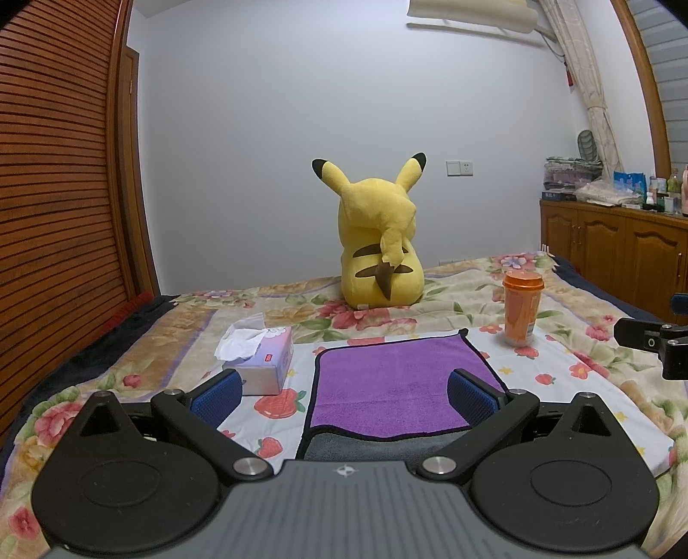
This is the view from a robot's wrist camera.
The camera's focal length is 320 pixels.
**Question:** Is the purple towel at column 396, row 383 farther from the camera than the yellow plush at column 379, row 245, or is it the other way around? Reply in plain English.
**Answer:** Comparing the purple towel at column 396, row 383 with the yellow plush at column 379, row 245, the object at greater depth is the yellow plush.

**Question:** am i right that the bed at column 602, row 387 is further from camera than the orange cup at column 521, row 310
**Answer:** no

**Question:** What's the camera's distance to the spot at column 509, row 135 (cm)? No need to be exact. Reply in plain English.
**Answer:** The depth of the spot at column 509, row 135 is 166 cm.

**Question:** Compare the depth of the spot at column 599, row 138 and the strawberry-print sheet at column 538, row 370; which is closer to the camera? Reply in plain English.
**Answer:** Of the spot at column 599, row 138 and the strawberry-print sheet at column 538, row 370, nearest the camera position is the strawberry-print sheet at column 538, row 370.

**Question:** Find the distance between the tissue box at column 265, row 357 and the camera. Measure in cm. No need to be exact. Reply in plain English.
**Answer:** The camera's distance to the tissue box at column 265, row 357 comes out to 49 cm.

**Question:** camera distance: the spot at column 567, row 349 less than the spot at column 212, row 257?
**Answer:** yes

**Question:** What's the range from the camera to the spot at column 400, row 188 (cm)? No need to be exact. Reply in plain English.
**Answer:** The estimated depth of the spot at column 400, row 188 from the camera is 90 cm.

**Question:** What's the depth to the spot at column 238, row 80 (cm)? No need to be exact. Reply in plain English.
**Answer:** From the lens, the spot at column 238, row 80 is about 151 cm away.

